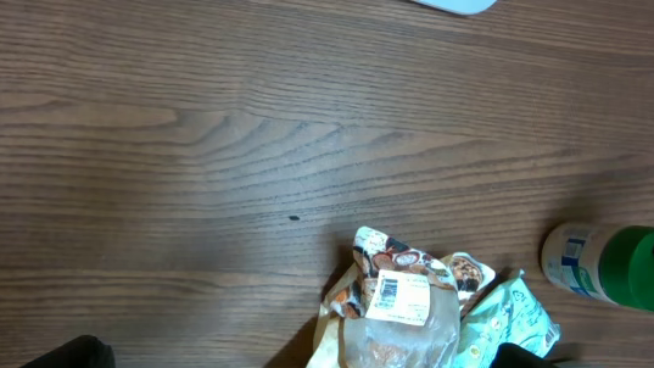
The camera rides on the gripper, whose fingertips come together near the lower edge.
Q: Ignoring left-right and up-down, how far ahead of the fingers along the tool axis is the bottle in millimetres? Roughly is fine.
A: 185 millimetres
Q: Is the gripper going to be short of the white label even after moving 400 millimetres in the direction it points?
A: No
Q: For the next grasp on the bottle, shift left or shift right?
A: Right
